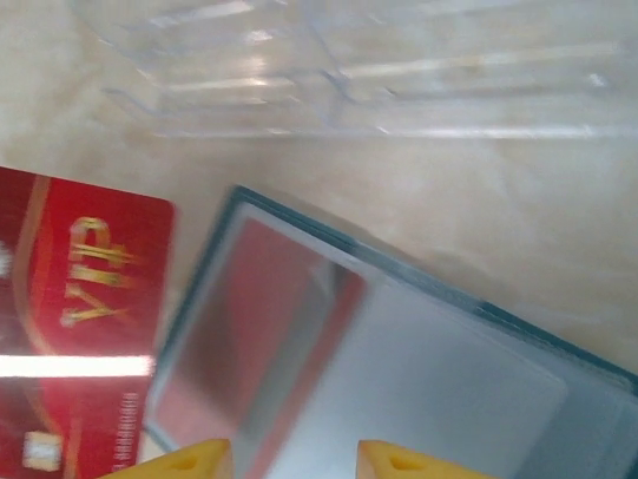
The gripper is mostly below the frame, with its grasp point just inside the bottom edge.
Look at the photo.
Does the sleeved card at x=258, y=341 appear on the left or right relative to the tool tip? Left
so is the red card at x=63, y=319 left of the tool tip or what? Yes
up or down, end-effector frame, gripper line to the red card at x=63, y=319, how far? Up 1.2 centimetres
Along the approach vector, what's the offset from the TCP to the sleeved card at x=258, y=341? Approximately 6.3 centimetres
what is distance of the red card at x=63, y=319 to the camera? Approximately 12.1 centimetres
